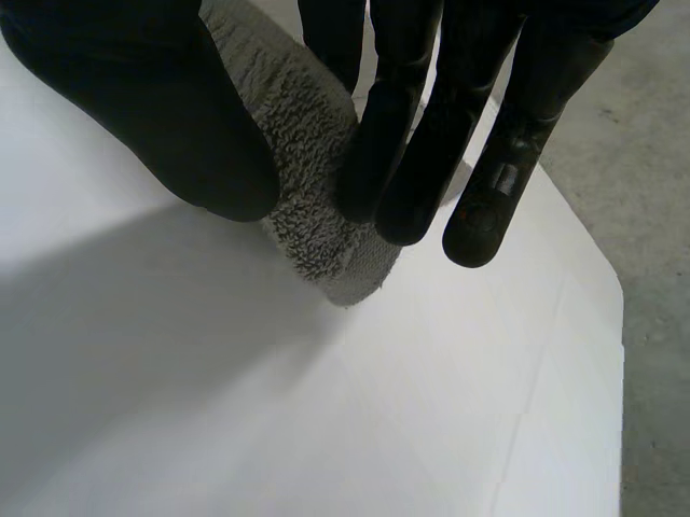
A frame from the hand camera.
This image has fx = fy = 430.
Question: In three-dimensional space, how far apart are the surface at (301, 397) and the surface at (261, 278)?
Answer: I get 2.5 inches.

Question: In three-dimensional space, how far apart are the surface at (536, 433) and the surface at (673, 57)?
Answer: I get 19.5 inches.

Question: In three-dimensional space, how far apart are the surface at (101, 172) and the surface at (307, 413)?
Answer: I get 5.8 inches.

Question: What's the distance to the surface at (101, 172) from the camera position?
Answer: 7.5 inches or so.

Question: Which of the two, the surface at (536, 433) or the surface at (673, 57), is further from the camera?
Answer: The surface at (673, 57) is the farther one.

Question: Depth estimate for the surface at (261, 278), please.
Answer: Close to 8.7 inches.

